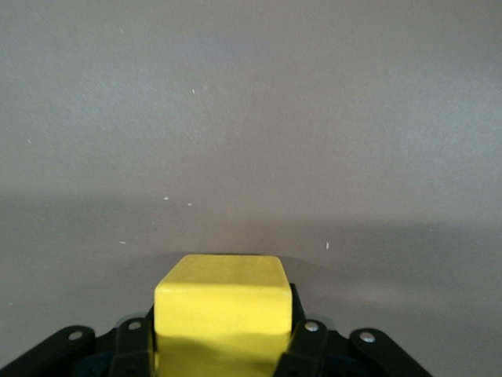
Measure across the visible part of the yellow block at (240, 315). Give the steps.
Real size ≈ 4.8 cm
Edge pixels: (155, 315), (291, 315)
Size in pixels = 291 − 155 = 136 px
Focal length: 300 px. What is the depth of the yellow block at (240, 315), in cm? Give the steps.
Distance = focal length × real size ÷ size in pixels = 300 × 4.8 ÷ 136 = 10.6 cm
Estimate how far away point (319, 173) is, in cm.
16.0
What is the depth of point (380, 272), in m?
0.163
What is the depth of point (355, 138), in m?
0.158
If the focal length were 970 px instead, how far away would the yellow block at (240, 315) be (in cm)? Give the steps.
Distance = focal length × real size ÷ size in pixels = 970 × 4.8 ÷ 136 = 34.2 cm
